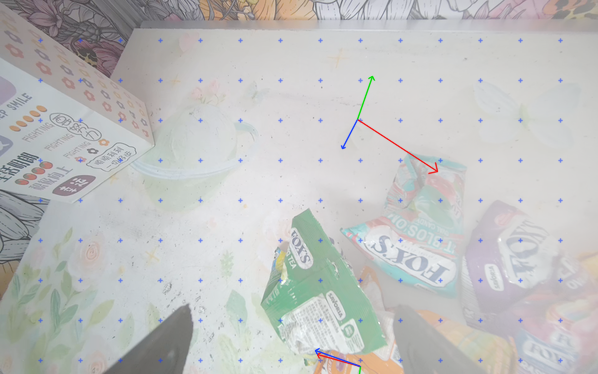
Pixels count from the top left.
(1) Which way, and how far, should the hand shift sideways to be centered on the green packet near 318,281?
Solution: 24 millimeters to the right.
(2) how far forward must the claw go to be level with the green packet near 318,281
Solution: About 72 millimeters.
